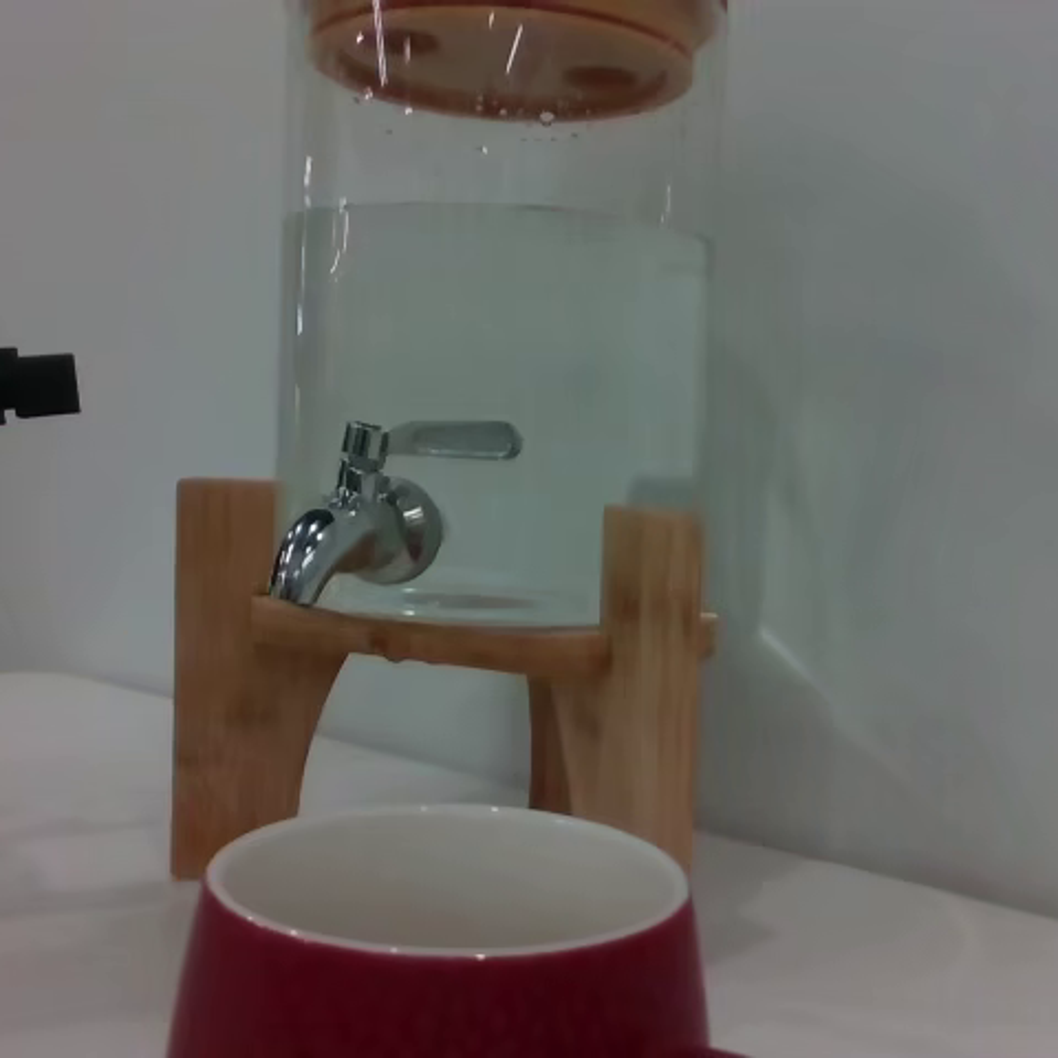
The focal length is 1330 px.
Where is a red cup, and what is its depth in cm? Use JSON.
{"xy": [459, 931], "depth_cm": 24.4}
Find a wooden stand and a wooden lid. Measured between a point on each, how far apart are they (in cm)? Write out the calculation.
Wooden stand: pixel (258, 660), depth ≈ 47.2 cm
Wooden lid: pixel (514, 60), depth ≈ 41.6 cm
Difference across the image ≈ 21.2 cm
Depth difference = 47.2 - 41.6 = 5.6 cm
Straight-line distance = √(difference across the image² + depth difference²) = √(21.2² + 5.6²) = 21.9 cm
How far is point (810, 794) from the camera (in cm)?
55.5
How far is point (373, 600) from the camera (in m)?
0.428
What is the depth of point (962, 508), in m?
0.506
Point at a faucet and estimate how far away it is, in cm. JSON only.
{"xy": [378, 527], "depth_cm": 39.9}
